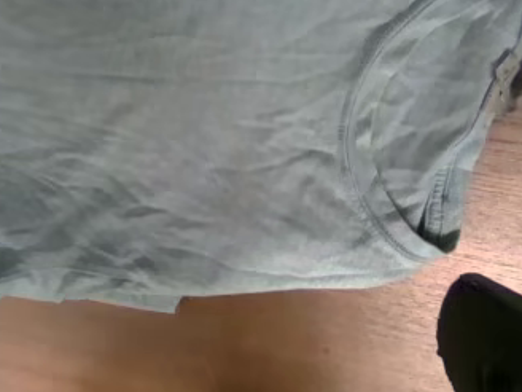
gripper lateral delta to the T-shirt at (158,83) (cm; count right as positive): -3
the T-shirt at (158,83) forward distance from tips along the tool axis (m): 0.23
